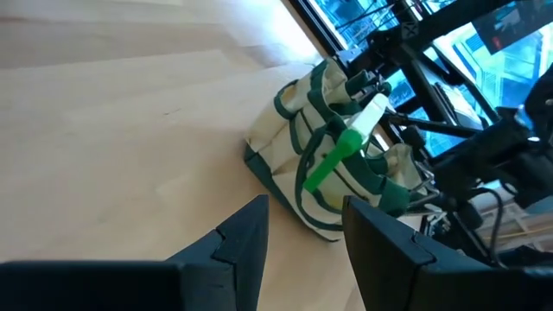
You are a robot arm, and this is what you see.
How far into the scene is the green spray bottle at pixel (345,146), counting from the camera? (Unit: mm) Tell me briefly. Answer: 193 millimeters or so.
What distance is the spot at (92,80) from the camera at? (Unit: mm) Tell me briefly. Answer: Maybe 263 millimeters.
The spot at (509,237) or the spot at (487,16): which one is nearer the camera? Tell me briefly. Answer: Looks like the spot at (487,16).
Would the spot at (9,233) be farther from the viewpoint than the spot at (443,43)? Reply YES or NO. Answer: NO.
